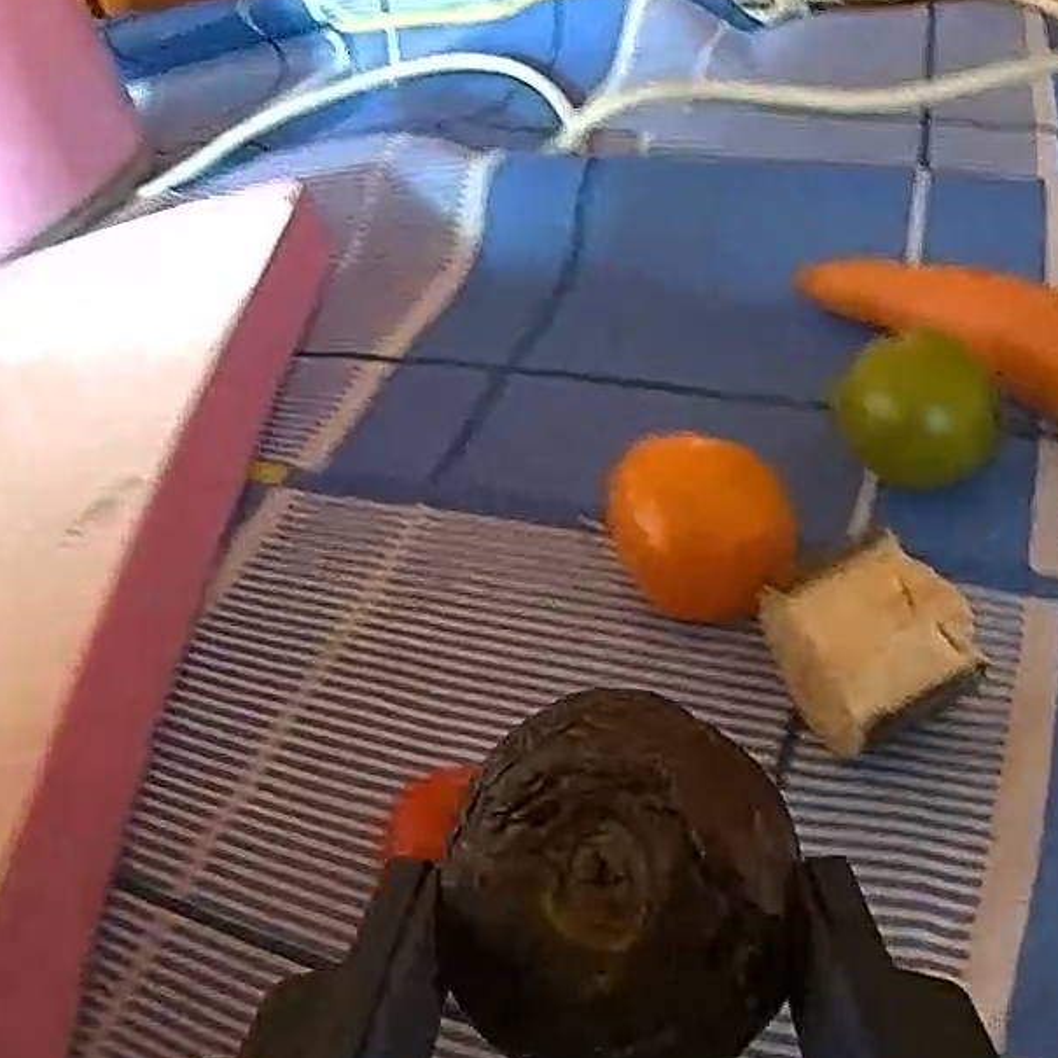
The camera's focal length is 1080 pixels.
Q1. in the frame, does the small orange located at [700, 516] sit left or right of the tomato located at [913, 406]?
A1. Left

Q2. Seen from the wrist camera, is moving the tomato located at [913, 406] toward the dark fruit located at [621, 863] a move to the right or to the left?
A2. Left

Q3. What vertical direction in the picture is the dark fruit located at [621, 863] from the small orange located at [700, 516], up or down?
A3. Down

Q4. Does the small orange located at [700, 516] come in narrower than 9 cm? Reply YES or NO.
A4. YES

